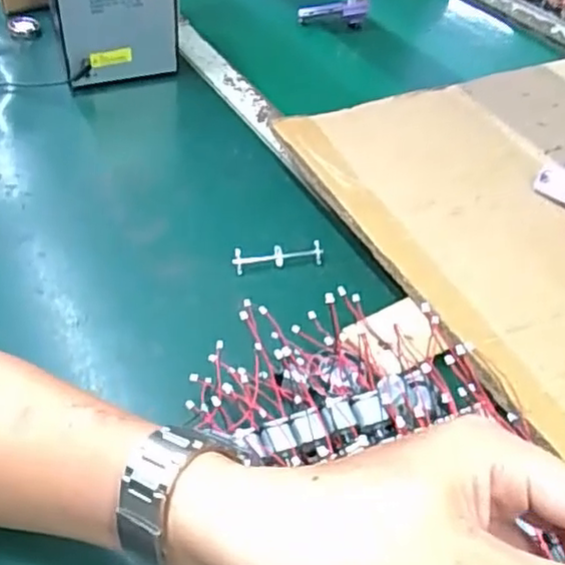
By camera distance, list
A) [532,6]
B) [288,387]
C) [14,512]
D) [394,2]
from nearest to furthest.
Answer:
[14,512], [288,387], [532,6], [394,2]

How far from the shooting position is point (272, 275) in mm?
537

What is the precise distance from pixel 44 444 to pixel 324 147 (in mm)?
392

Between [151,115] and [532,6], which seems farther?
[532,6]

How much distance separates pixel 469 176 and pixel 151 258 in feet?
0.929

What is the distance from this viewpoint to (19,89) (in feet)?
2.281

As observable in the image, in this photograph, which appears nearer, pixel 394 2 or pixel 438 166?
pixel 438 166

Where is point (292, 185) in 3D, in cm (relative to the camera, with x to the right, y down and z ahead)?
(0.6, -8.9, 61.1)

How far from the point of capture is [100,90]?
711 millimetres

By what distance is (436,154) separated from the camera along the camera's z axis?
0.614 m

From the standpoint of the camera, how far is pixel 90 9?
0.648 metres

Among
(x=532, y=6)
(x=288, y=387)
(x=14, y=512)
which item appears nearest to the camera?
(x=14, y=512)

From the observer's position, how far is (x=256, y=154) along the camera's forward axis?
0.646 m

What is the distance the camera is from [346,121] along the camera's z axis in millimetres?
637

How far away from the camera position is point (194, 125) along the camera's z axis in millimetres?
677

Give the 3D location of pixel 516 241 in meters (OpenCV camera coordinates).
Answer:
(0.180, -0.033, 0.556)

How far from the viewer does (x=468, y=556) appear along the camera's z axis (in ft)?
0.729

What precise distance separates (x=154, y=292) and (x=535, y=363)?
275 millimetres

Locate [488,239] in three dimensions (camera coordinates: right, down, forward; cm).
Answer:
(15.8, -3.5, 55.4)

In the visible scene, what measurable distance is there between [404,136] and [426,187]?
0.074m

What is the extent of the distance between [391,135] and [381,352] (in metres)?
0.239

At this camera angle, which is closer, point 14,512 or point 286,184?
point 14,512

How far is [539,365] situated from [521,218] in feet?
0.516
